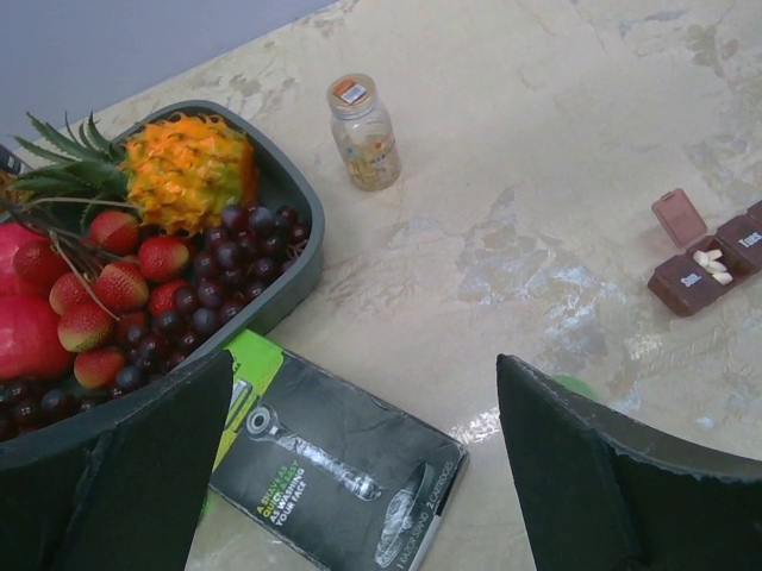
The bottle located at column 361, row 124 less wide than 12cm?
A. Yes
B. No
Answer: A.
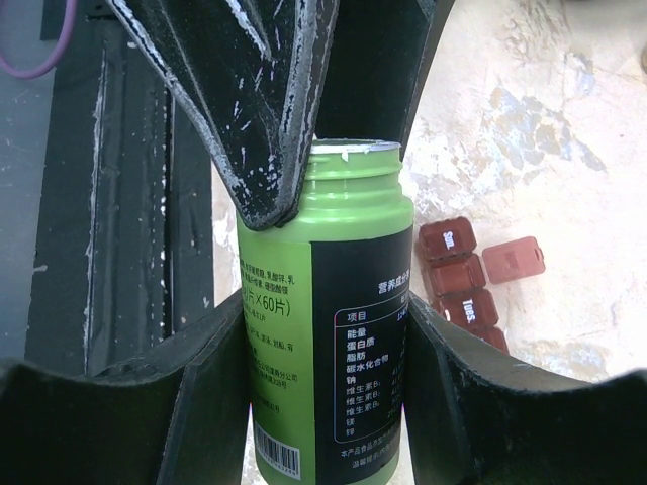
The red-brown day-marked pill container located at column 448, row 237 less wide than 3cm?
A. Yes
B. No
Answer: B.
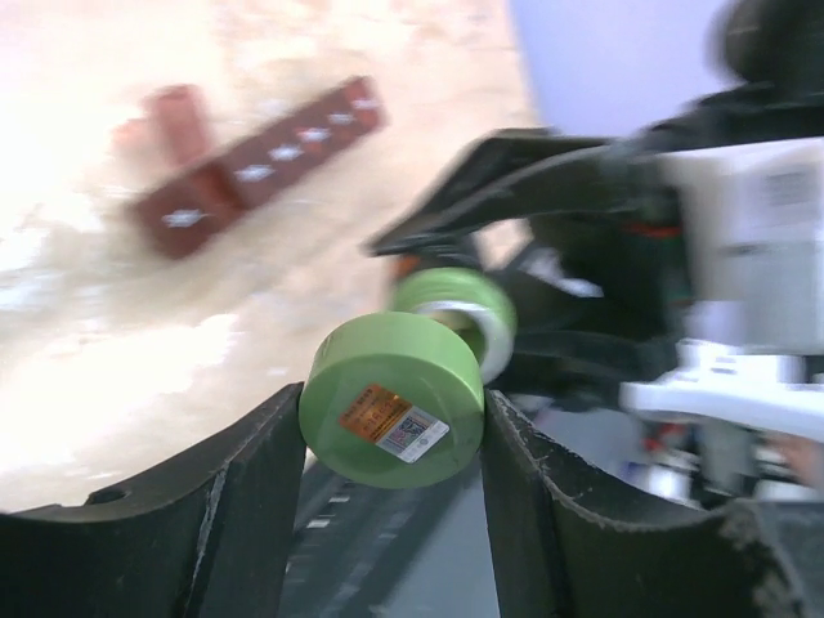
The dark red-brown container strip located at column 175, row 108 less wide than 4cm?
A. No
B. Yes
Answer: B.
